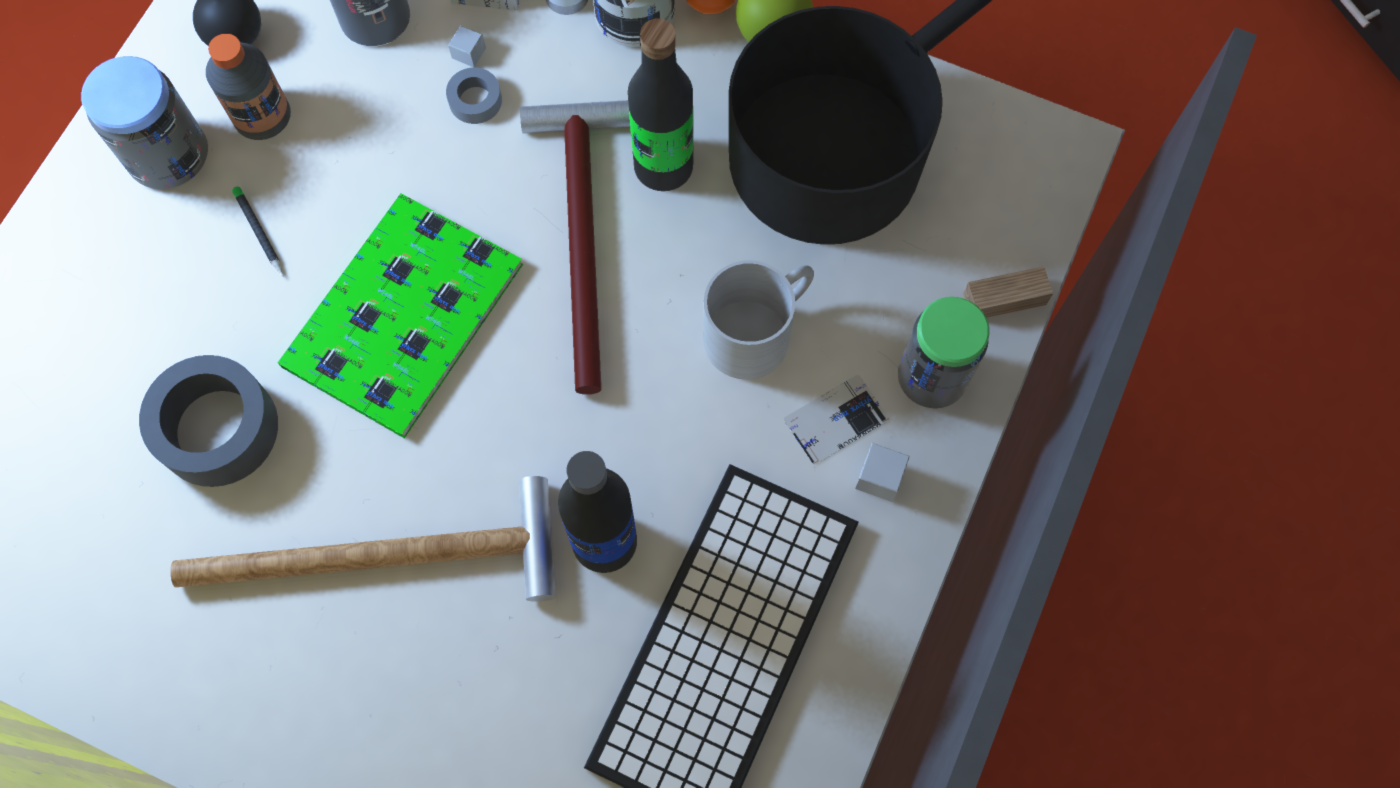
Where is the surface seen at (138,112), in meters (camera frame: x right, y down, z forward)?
(-0.518, -0.260, 1.308)

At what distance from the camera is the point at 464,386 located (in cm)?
134.9

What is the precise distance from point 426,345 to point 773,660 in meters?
0.44

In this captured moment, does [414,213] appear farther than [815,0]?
No

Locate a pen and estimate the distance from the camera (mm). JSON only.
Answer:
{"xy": [257, 228], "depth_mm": 1393}

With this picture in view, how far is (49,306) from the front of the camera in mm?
1375

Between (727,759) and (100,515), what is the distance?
2.022 ft

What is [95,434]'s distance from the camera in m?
1.33

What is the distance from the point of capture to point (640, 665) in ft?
4.09

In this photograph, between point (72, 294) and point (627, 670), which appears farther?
point (72, 294)

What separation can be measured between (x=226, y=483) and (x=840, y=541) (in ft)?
1.86

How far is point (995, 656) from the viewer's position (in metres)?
1.08

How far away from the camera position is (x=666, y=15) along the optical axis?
1.44 meters

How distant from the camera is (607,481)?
110.7 centimetres

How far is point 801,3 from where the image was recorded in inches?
55.76

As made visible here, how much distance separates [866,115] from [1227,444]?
2.790ft

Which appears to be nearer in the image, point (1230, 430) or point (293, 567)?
point (293, 567)

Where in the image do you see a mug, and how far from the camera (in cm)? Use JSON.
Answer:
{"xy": [750, 316], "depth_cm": 136.9}

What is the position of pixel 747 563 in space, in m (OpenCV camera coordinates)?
(0.043, 0.152, 1.275)
